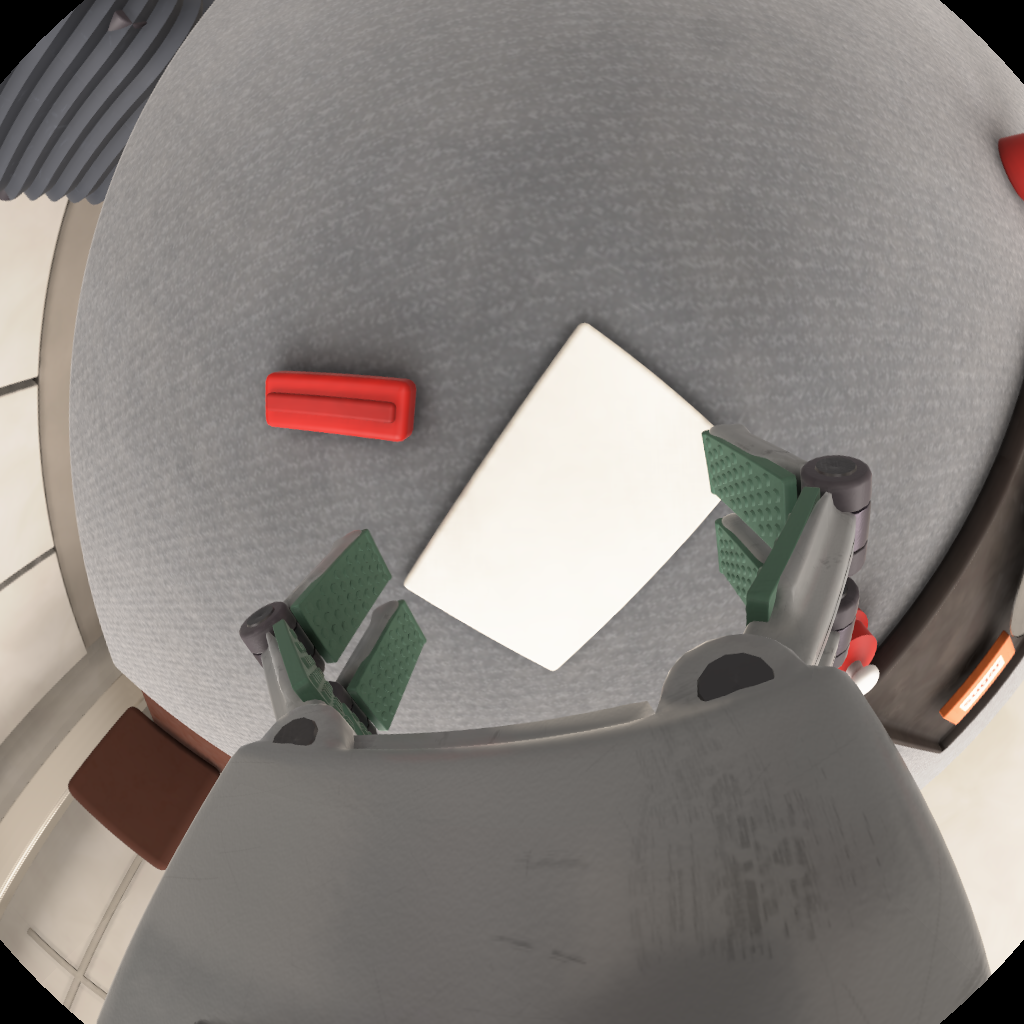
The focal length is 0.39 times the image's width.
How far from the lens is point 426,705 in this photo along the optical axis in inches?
8.83

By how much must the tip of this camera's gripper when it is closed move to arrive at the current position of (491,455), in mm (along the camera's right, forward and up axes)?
(-19, 26, 35)

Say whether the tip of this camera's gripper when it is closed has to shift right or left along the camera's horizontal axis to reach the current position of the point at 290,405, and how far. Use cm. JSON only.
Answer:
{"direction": "left", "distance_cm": 10.0}

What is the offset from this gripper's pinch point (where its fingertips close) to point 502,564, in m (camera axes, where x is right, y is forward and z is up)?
(-0.016, 0.044, -0.010)

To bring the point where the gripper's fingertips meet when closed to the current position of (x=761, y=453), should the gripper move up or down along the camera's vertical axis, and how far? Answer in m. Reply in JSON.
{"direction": "up", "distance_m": 0.026}

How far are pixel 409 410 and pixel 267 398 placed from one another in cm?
6.3

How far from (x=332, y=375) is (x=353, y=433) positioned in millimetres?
25

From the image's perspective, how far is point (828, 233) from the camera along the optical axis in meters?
0.105

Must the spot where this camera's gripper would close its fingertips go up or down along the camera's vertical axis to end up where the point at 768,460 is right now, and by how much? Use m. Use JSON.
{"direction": "up", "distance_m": 0.024}

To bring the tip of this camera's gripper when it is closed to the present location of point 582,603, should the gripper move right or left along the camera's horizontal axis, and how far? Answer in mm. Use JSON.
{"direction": "right", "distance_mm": 20}

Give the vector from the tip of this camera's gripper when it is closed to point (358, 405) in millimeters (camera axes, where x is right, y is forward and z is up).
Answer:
(-69, 11, 53)

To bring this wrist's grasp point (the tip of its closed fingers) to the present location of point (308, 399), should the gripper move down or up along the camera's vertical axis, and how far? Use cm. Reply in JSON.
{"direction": "up", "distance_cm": 5.7}

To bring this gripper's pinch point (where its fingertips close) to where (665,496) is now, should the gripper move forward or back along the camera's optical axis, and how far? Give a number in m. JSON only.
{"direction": "forward", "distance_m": 0.026}

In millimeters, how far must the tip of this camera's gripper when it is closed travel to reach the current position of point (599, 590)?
57

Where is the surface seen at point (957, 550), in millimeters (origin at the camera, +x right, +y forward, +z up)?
(286, 142, -25)

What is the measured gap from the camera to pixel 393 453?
0.163m

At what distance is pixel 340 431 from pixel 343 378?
2.1 cm

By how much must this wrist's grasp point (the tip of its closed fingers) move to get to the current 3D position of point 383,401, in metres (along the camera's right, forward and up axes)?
(-0.059, 0.012, 0.054)

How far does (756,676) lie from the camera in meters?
0.032

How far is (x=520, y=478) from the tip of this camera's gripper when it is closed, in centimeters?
3.9
